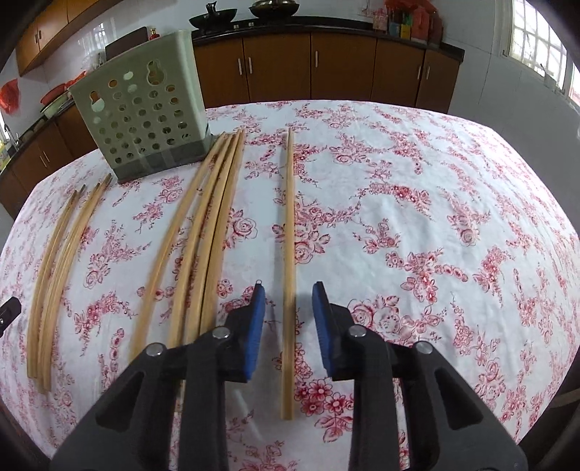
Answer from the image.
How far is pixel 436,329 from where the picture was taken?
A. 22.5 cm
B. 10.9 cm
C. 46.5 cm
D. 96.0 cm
B

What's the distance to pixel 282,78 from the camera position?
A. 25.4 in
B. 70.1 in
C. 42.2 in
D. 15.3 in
C

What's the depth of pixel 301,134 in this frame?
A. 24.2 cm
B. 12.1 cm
A

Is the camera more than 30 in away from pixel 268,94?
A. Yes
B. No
A

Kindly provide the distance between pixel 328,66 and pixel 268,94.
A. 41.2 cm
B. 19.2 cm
A

